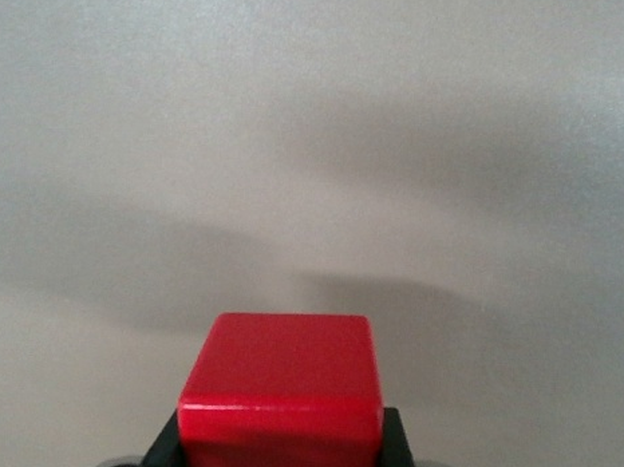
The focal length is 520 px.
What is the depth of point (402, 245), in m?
0.23
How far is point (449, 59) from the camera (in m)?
0.20
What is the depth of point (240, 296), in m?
0.24
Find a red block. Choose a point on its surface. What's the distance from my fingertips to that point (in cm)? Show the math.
Where the fingertips would meet: pixel (286, 454), depth ≈ 16.4 cm
Red block: pixel (280, 406), depth ≈ 12.2 cm
Forward = object depth - fingertip depth = 12.2 - 16.4 = -4.2 cm
Right of the fingertips ≈ 0.1 cm
Down from the fingertips ≈ -2.8 cm
Total distance = sqrt(forward^2 + right^2 + down^2) = sqrt((-4.2)^2 + 0.1^2 + (-2.8)^2) = 5.0 cm
